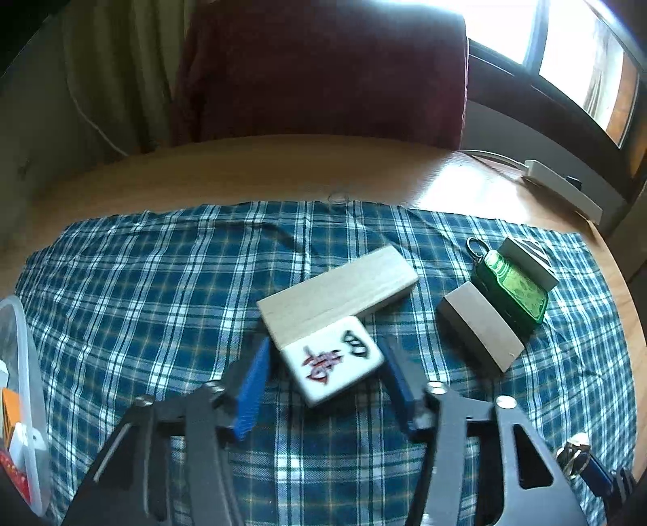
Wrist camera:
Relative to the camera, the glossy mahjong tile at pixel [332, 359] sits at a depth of 10.1 centimeters.
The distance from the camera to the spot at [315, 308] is 12.1 centimeters.
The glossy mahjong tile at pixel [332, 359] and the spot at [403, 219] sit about 13.9 centimeters from each other.
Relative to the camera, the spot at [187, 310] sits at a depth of 13.9 centimeters.
